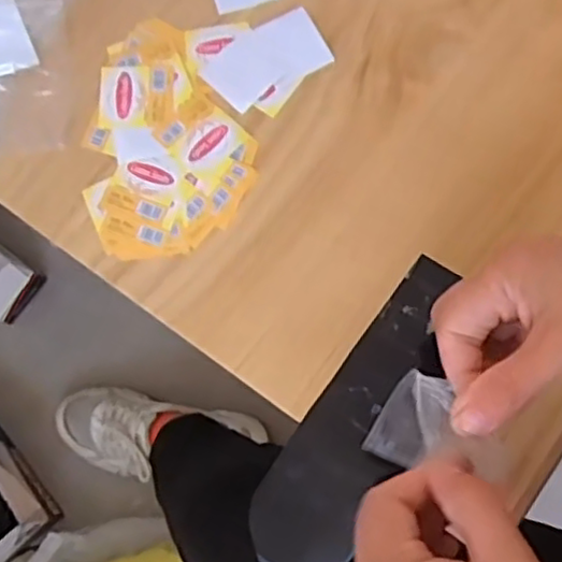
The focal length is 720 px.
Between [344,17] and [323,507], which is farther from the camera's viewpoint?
[344,17]

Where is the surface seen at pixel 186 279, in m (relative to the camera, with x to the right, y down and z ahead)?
(-0.051, 0.000, 0.405)

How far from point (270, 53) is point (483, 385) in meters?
0.252

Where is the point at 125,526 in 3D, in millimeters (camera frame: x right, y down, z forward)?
(-180, 286, 860)

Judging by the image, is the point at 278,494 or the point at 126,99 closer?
the point at 278,494

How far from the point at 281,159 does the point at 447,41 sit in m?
0.122

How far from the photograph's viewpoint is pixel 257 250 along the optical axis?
401 millimetres

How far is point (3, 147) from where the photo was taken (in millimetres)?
445

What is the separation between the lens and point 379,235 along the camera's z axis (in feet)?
1.285

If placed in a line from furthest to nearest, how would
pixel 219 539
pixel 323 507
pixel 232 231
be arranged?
pixel 219 539, pixel 232 231, pixel 323 507

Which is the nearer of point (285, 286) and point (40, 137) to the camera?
point (285, 286)

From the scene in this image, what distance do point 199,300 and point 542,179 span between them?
0.200 meters

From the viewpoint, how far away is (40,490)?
2.975 ft

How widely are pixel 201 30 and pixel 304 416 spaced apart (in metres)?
0.240

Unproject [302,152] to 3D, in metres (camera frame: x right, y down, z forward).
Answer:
(0.013, -0.073, 0.413)

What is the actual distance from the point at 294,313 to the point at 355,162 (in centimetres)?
9.1

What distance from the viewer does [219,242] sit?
0.407 metres

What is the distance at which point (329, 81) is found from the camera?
16.75 inches

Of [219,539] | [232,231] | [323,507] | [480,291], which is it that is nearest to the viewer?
[480,291]

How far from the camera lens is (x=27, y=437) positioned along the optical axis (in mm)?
990

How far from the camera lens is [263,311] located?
39.1cm

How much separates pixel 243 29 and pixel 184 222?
0.418 feet

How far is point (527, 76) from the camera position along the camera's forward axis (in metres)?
0.412
